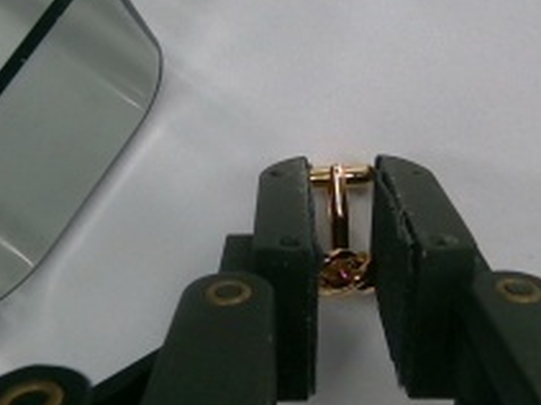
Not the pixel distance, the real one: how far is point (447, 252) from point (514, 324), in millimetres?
12 millimetres.
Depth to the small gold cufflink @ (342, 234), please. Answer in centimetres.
9.4 centimetres.
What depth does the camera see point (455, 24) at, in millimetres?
113 millimetres.
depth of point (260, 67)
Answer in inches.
4.6 inches.
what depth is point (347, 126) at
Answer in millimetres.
113 millimetres.
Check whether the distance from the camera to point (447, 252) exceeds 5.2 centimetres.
Yes.
